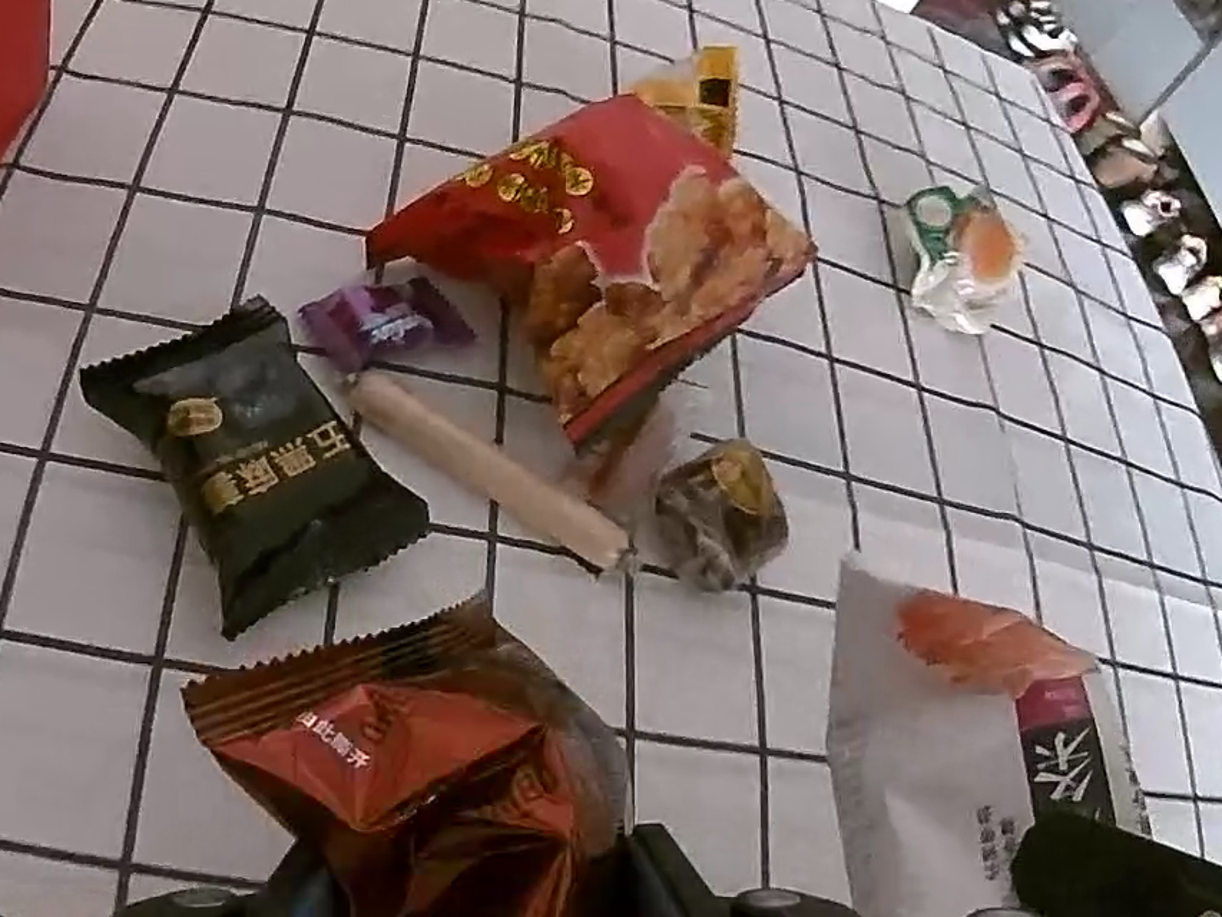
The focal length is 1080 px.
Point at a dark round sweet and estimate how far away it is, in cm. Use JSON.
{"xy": [721, 512], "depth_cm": 25.7}
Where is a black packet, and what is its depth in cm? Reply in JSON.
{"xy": [255, 462], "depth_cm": 22.6}
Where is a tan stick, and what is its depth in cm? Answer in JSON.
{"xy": [484, 469], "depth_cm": 26.6}
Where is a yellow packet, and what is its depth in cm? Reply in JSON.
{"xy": [699, 82], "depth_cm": 31.2}
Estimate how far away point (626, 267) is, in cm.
24.7
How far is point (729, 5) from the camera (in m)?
0.417
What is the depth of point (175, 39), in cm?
30.8
